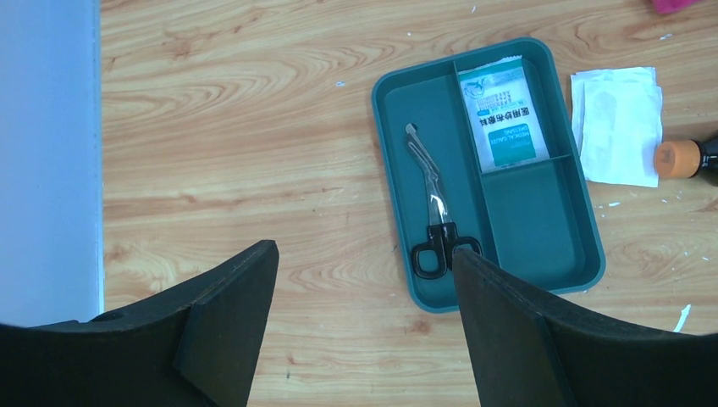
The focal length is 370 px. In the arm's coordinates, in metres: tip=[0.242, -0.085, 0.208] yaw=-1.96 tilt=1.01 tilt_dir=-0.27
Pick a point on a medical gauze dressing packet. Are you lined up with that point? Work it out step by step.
Medical gauze dressing packet: at (510, 142)
Going straight down, the gripper lands at: (402, 254)
Gap right in the picture ~ 0.093 m
Gap up in the picture ~ 0.100 m
Picture right, in the arm's axes = (cos(yaw), sin(yaw)) = (cos(-1.96), sin(-1.96)) = (-0.379, -0.925)
Picture up, in the arm's axes = (-sin(yaw), cos(yaw)) = (0.925, -0.379)
Move = gap right * picture right + gap up * picture up = 0.093 * (-0.379, -0.925) + 0.100 * (0.925, -0.379) = (0.057, -0.124) m
Goal = tip + move = (0.242, -0.085) + (0.057, -0.124) = (0.299, -0.209) m
Length of the move = sqrt(0.057**2 + (-0.124)**2) = 0.136 m
Lined up (within 0.02 m)? 0.136 >= 0.02, so no
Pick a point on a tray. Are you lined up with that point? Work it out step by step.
Tray: at (519, 207)
Going straight down, the gripper lands at: (402, 254)
Gap right in the picture ~ 0.101 m
Gap up in the picture ~ 0.043 m
Picture right, in the arm's axes = (cos(yaw), sin(yaw)) = (cos(-1.96), sin(-1.96)) = (-0.379, -0.925)
Picture up, in the arm's axes = (-sin(yaw), cos(yaw)) = (0.925, -0.379)
Move = gap right * picture right + gap up * picture up = 0.101 * (-0.379, -0.925) + 0.043 * (0.925, -0.379) = (0.001, -0.110) m
Goal = tip + move = (0.242, -0.085) + (0.001, -0.110) = (0.243, -0.195) m
Length of the move = sqrt(0.001**2 + (-0.110)**2) = 0.110 m
Lined up (within 0.02 m)? 0.110 >= 0.02, so no
